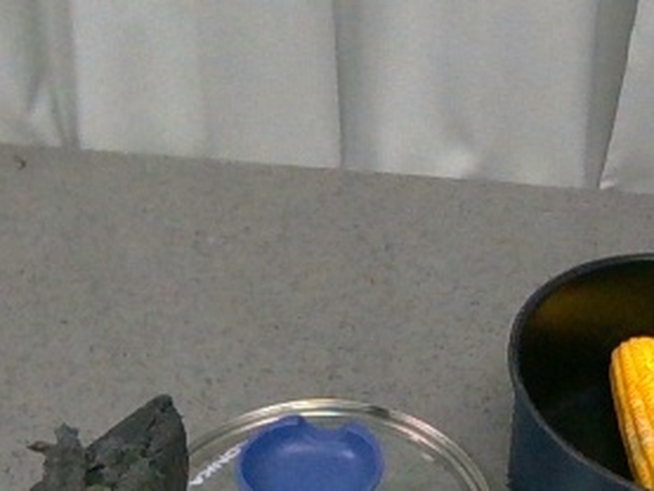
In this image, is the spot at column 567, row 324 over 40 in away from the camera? No
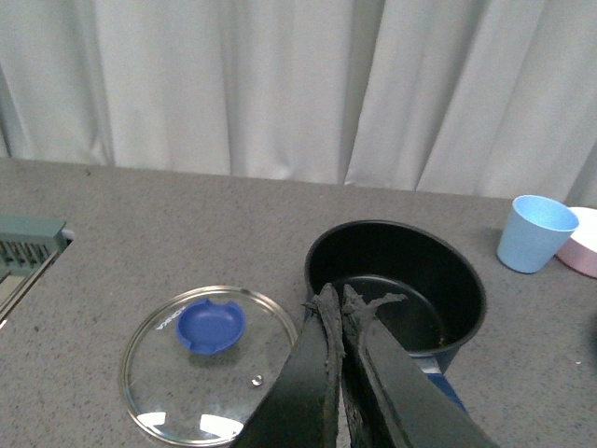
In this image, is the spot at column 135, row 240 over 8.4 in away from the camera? Yes
